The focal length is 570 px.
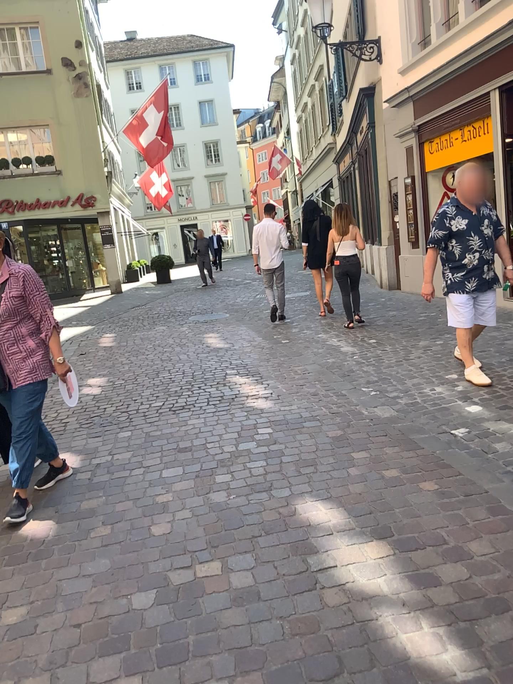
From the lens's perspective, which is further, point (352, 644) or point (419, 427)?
point (419, 427)

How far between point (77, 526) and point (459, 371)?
3399 millimetres

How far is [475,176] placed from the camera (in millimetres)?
4289

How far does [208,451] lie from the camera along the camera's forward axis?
355 centimetres

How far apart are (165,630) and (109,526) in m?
0.89

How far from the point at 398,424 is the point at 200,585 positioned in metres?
1.98

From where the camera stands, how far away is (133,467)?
3.42 metres

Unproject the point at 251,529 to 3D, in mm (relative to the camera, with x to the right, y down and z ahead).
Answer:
(-29, 848, 2559)

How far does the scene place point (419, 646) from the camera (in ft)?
5.79

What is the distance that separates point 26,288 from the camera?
2.99 m

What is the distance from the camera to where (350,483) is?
9.61ft

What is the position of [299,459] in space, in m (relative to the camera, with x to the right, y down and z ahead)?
(0.24, 0.69, 3.30)

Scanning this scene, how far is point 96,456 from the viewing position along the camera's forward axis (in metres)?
3.68

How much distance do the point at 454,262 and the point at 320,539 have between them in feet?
8.82

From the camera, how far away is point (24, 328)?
9.76 feet

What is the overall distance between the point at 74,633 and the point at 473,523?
1.64 metres

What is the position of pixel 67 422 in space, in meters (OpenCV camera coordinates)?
(-1.54, 0.66, 4.61)

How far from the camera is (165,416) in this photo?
4344 millimetres

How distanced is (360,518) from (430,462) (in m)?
0.74
